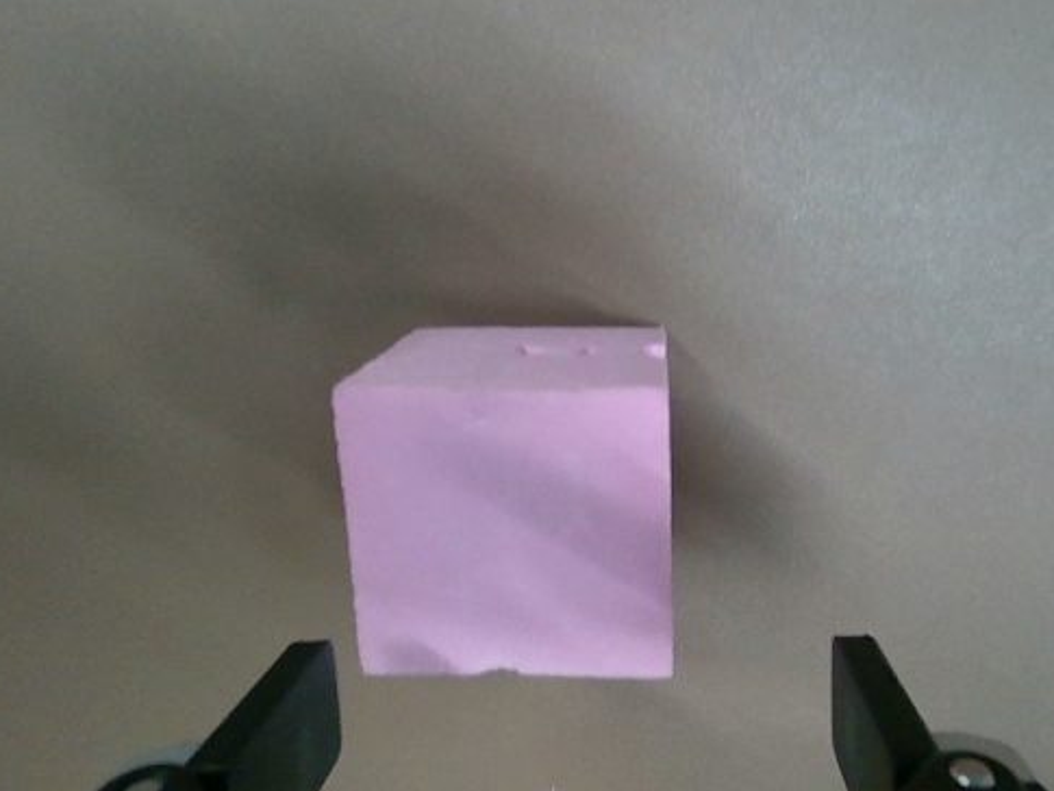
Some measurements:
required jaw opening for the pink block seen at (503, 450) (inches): 2.3
